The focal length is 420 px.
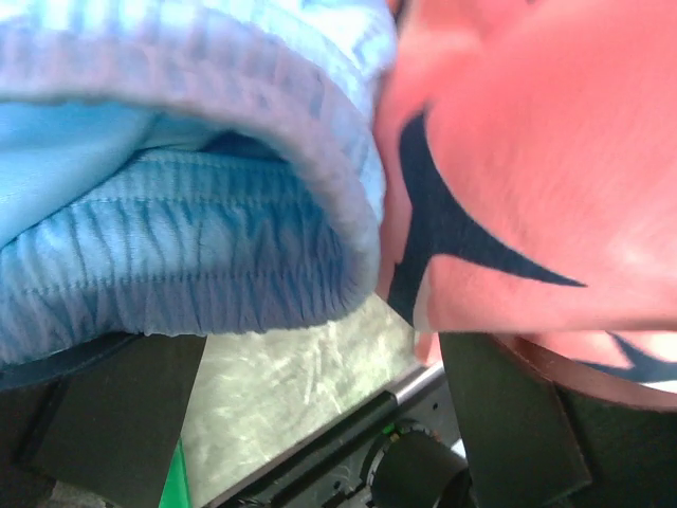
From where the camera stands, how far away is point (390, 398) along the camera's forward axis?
0.303 m

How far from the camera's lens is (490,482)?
9.8cm

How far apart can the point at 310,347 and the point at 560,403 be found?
19.4 centimetres

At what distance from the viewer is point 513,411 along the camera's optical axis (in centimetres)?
8.6

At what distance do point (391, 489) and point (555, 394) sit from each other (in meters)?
0.239

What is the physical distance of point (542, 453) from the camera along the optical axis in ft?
0.241

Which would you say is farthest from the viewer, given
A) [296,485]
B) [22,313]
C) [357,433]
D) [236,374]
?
[357,433]

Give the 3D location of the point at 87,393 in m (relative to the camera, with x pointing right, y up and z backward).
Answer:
(-0.049, -0.027, -0.080)

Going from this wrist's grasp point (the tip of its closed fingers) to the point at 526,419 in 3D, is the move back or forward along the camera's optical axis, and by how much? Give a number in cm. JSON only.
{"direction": "back", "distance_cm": 7.0}

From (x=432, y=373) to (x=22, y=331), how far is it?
0.974 feet

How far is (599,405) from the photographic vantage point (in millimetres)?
59

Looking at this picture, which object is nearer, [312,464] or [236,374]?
[236,374]

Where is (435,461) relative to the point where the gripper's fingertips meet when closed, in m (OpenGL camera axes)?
(0.070, -0.116, -0.119)

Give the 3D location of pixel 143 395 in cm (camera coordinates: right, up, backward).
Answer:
(-4.8, -3.5, -10.2)

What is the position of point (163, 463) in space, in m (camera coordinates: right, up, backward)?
(-0.049, -0.058, -0.115)

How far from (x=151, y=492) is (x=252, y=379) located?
122 millimetres

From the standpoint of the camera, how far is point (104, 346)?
0.303ft

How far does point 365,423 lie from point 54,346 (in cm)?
24.1

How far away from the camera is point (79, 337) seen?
3.39 inches

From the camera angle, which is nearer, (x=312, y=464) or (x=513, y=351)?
(x=513, y=351)

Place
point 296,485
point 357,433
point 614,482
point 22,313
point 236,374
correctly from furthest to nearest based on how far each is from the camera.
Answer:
point 357,433, point 296,485, point 236,374, point 22,313, point 614,482

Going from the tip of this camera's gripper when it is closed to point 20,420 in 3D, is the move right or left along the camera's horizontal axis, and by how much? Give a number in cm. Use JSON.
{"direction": "left", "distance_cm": 4.3}

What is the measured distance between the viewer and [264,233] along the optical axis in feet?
0.330

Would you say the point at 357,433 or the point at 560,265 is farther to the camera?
the point at 357,433

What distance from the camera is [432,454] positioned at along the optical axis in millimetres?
274

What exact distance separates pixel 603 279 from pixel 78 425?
10.0 cm

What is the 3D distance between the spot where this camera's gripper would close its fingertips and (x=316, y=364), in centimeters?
11.9
